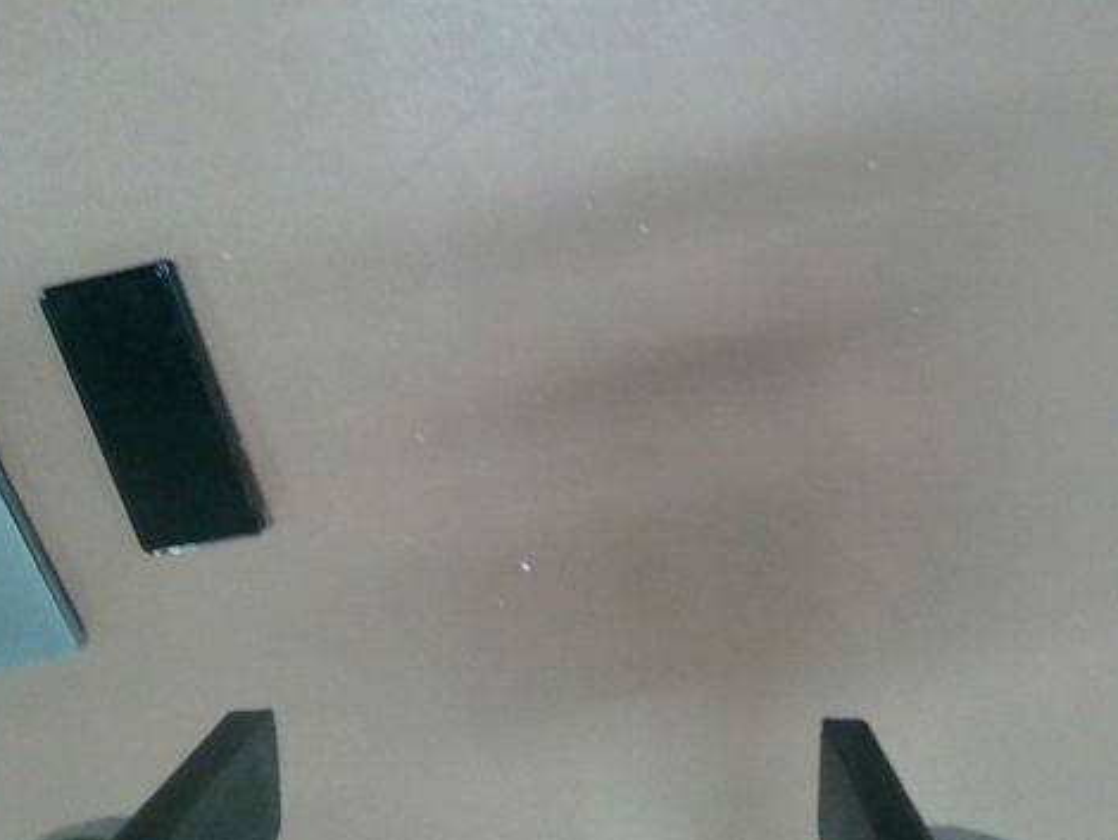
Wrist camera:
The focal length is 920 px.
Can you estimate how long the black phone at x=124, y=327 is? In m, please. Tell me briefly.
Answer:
The estimate for the length of the black phone at x=124, y=327 is 0.157 m.
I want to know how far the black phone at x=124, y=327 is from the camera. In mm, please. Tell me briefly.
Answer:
The black phone at x=124, y=327 sits 482 mm from the camera.
